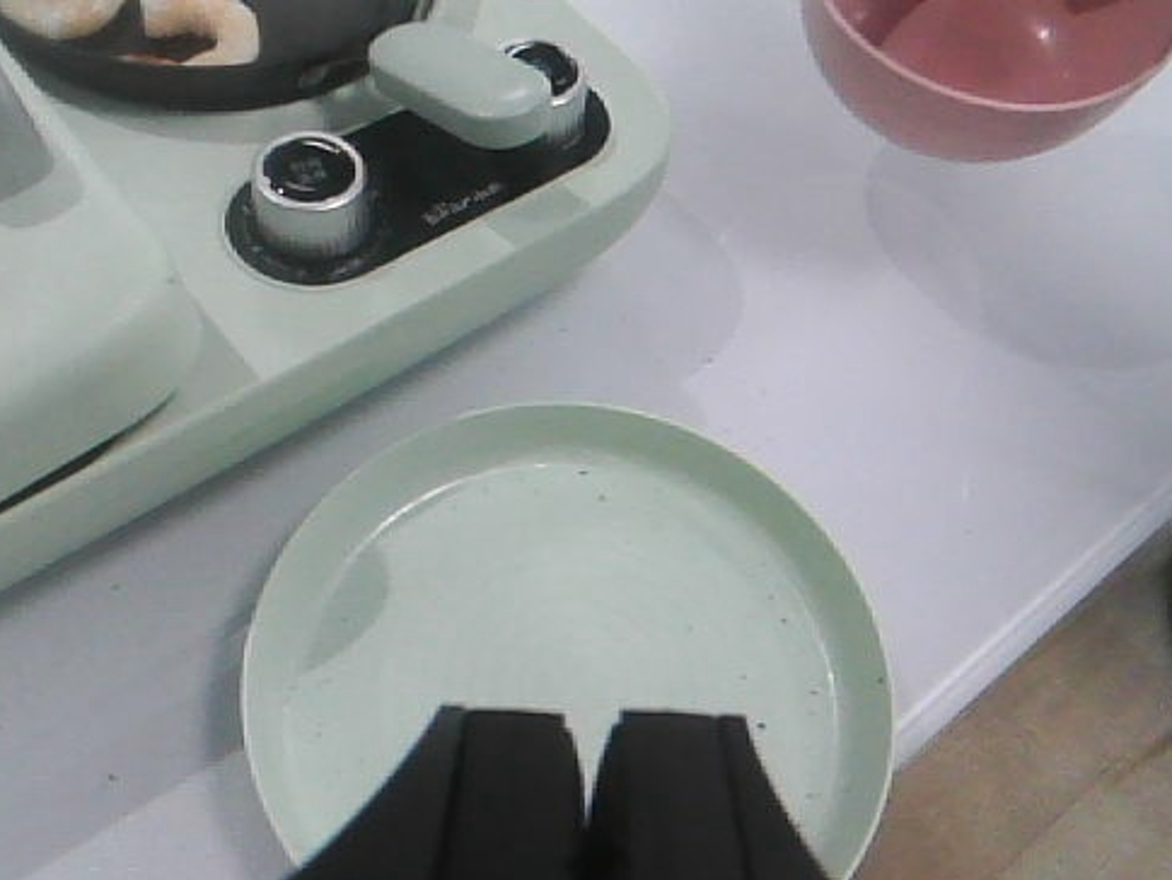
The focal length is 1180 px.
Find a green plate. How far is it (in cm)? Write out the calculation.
Pixel: (566, 637)
Opposite edges: (250, 626), (882, 654)
Apparent span = sqrt((882 - 250)^2 + (654 - 626)^2) = 633 px
Physical span: about 18.5 cm
Distance from the camera = focal length * physical span / apparent span = 1180 * 18.5 / 633 = 34.5 cm
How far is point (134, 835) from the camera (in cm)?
32.1
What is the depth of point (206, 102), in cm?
37.6
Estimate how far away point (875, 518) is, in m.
0.406
